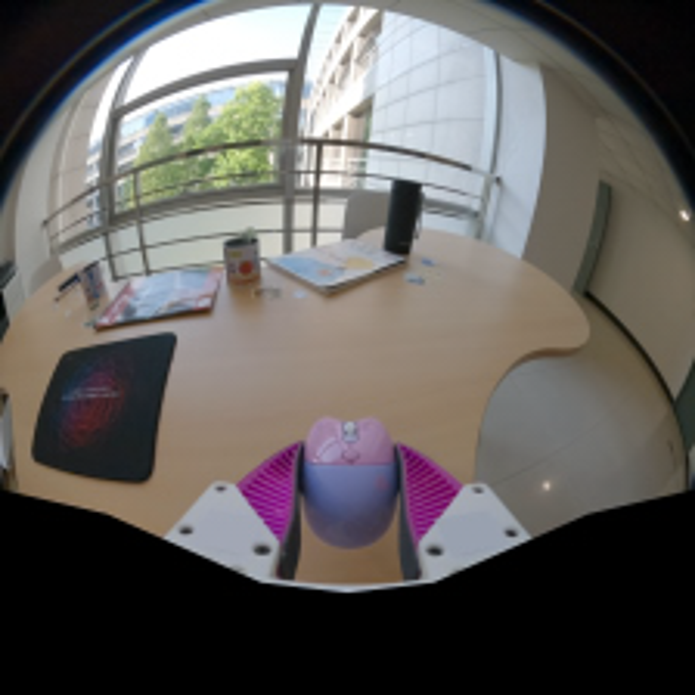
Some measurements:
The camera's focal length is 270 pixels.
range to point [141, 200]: 49 inches.
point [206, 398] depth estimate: 11 inches.
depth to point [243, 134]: 49 inches.
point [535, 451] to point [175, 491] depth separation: 36 inches.
